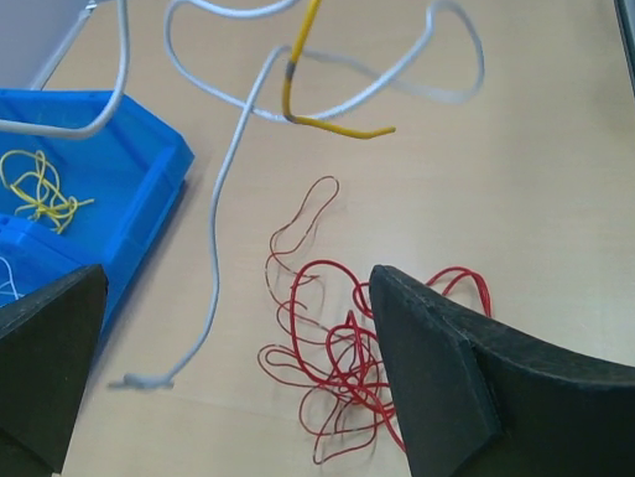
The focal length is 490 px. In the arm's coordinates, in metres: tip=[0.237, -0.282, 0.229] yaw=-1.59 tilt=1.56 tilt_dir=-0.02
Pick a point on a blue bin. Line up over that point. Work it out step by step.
Blue bin: at (130, 167)
Where the gripper would land: (365, 442)
Error right in the picture ≈ -0.205 m
Error up in the picture ≈ 0.289 m
Picture right, in the arm's axes = (cos(yaw), sin(yaw)) = (cos(-1.59), sin(-1.59)) = (-0.019, -1.000)
Picture up, in the arm's axes = (-sin(yaw), cos(yaw)) = (1.000, -0.019)
Move = error right × picture right + error up × picture up = -0.205 × (-0.019, -1.000) + 0.289 × (1.000, -0.019) = (0.293, 0.200) m
New position = tip + move = (0.237, -0.282) + (0.293, 0.200) = (0.530, -0.082) m
Distance to move = √(0.293² + 0.200²) = 0.355 m
Lined up to begin with (within 0.02 m)? 0.355 ≥ 0.02, so no
